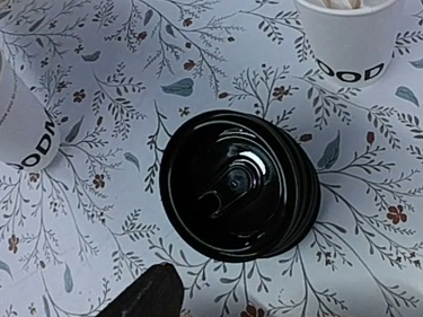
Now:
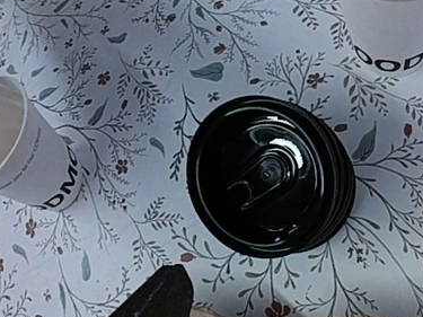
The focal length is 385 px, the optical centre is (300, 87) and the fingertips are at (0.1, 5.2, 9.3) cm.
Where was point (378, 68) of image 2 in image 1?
[340, 79]
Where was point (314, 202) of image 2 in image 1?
[279, 209]
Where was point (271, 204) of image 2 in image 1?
[239, 212]
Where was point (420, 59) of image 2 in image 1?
[380, 69]
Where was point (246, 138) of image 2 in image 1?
[214, 150]
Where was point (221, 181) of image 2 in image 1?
[192, 191]
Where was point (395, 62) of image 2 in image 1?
[355, 73]
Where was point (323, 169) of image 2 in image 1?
[286, 177]
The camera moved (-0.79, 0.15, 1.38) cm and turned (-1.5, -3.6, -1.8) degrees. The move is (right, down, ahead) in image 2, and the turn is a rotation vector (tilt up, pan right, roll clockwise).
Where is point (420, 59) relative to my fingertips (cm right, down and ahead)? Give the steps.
In image 1: (380, 69)
Lens distortion: too large to triangulate
Depth by eye ≈ 27.9 cm
Right of the camera ≈ 9.0 cm
Down from the camera ≈ -2.1 cm
Offset = (right, down, depth) - fingertips = (9.0, -2.1, 27.9) - (0.1, 5.2, 9.3) = (8.9, -7.3, 18.6) cm
Between the fingers? no
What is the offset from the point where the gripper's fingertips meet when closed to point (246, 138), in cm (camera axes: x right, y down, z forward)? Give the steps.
In image 1: (214, 150)
Lens distortion: small
With the camera's turn undone = (214, 150) rotated by (1.5, 3.6, 1.8) degrees = (238, 137)
Shift in x = 238 - 246 = -8 px, too small to triangulate
Depth by eye ≈ 22.0 cm
Right of the camera = (x - centre x) × depth / focal length = (246 - 300) × 22.0 / 385 = -3.1 cm
Down from the camera = (y - centre y) × depth / focal length = (138 - 87) × 22.0 / 385 = 2.9 cm
Offset = (right, down, depth) - fingertips = (-3.1, 2.9, 22.0) - (0.1, 5.2, 9.3) = (-3.2, -2.3, 12.7) cm
Between the fingers? no
